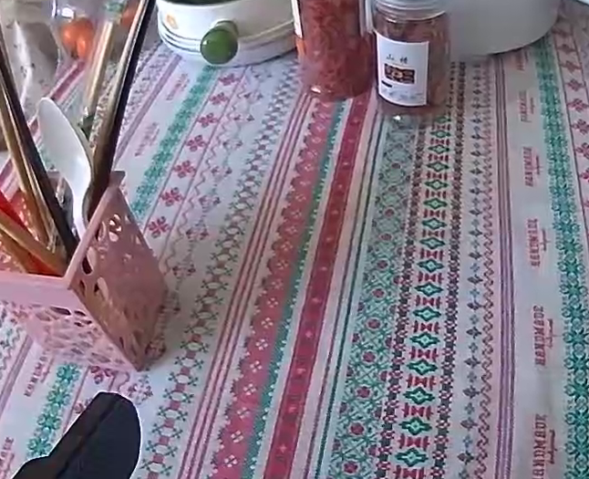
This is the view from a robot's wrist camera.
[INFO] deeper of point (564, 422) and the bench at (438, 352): The bench at (438, 352)
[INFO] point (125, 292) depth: 31.2 centimetres
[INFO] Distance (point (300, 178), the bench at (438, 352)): 16.9 centimetres
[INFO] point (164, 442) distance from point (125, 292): 8.8 centimetres
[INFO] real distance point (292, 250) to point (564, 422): 20.2 centimetres
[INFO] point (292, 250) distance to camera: 37.1 centimetres
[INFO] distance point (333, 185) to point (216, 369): 15.8 centimetres
